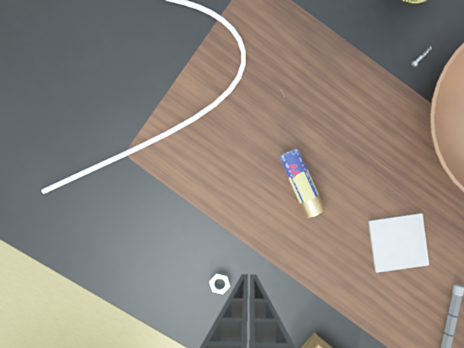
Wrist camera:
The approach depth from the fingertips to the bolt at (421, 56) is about 234 millimeters.
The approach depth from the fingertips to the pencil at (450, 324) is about 171 millimeters.
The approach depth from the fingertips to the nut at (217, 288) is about 184 millimeters.
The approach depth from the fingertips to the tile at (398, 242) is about 194 millimeters.
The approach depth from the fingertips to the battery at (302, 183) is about 191 millimeters.
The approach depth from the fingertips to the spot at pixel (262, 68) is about 237 millimeters.
